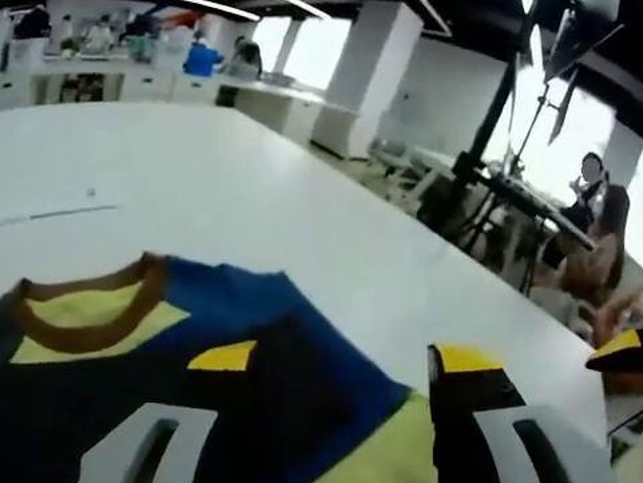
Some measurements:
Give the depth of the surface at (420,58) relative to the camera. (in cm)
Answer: The surface at (420,58) sits about 370.4 cm away.
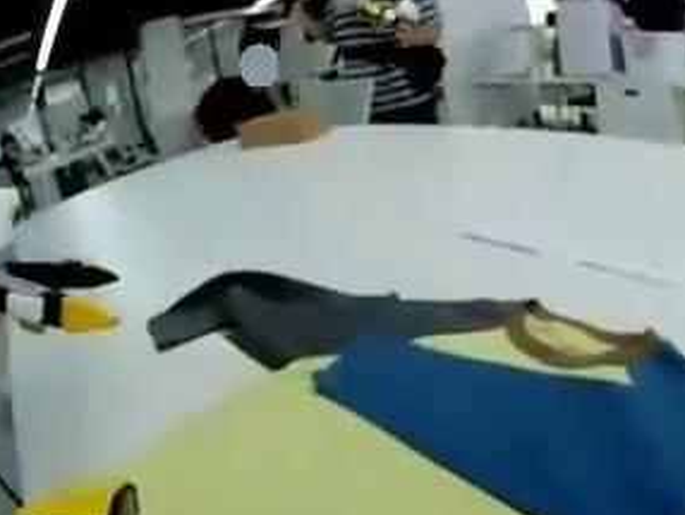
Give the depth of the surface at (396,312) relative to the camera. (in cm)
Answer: The surface at (396,312) sits about 48.0 cm away.
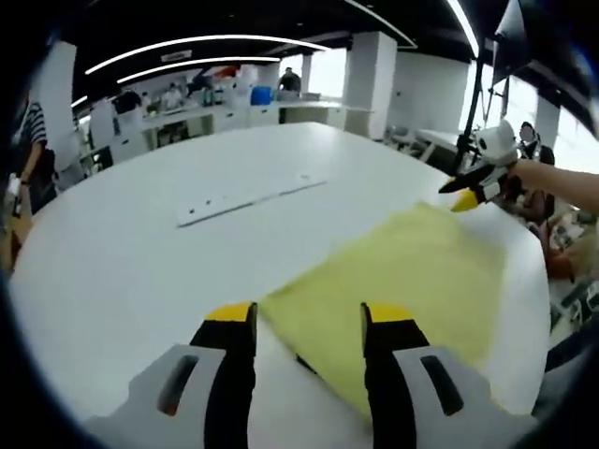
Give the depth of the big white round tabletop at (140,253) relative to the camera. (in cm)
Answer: The big white round tabletop at (140,253) sits about 20.5 cm away.
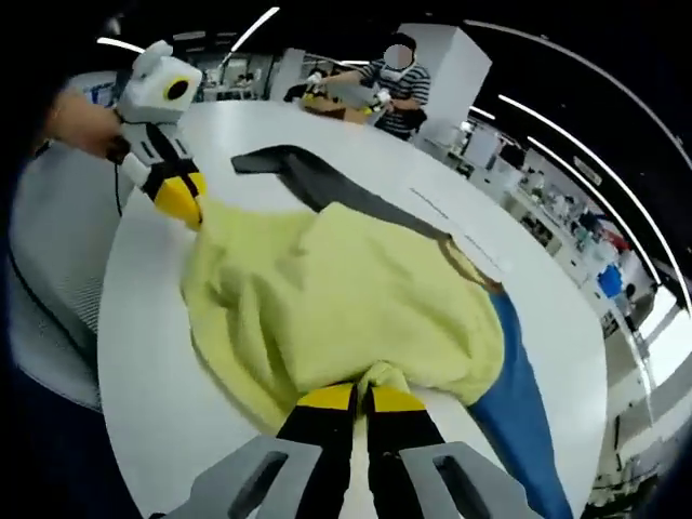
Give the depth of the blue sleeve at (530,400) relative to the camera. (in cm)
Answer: The blue sleeve at (530,400) sits about 17.8 cm away.
